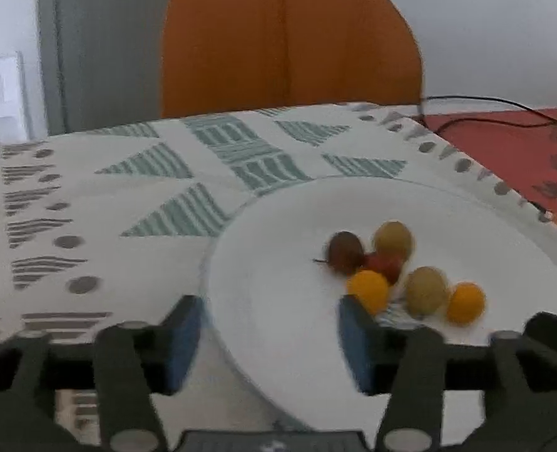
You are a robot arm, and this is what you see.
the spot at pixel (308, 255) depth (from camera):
27.8cm
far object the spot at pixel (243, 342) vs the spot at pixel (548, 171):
The spot at pixel (548, 171)
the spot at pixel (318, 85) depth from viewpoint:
76.1cm
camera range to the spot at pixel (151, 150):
38.6cm
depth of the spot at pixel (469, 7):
90.5cm
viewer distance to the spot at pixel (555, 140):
53.9cm
